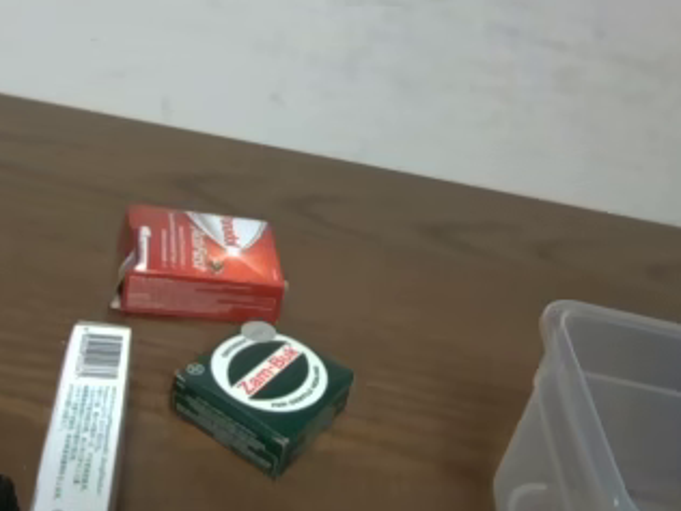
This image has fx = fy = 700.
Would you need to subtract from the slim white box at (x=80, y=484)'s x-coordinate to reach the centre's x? no
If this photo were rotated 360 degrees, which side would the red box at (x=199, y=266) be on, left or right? left
